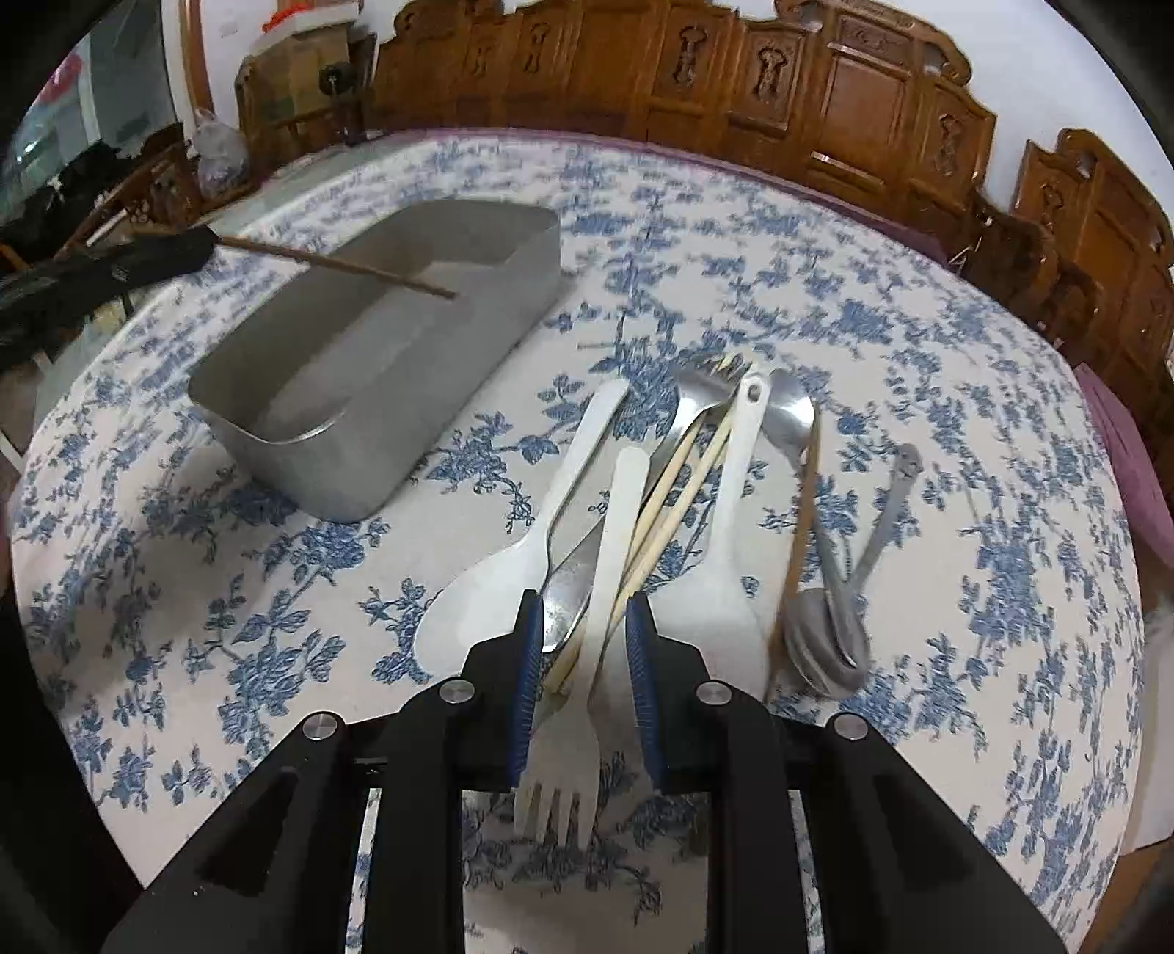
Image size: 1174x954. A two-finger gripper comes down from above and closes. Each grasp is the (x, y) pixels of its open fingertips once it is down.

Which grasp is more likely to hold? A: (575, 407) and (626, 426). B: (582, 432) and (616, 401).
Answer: A

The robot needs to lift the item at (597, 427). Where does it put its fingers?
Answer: [[563, 409], [632, 434]]

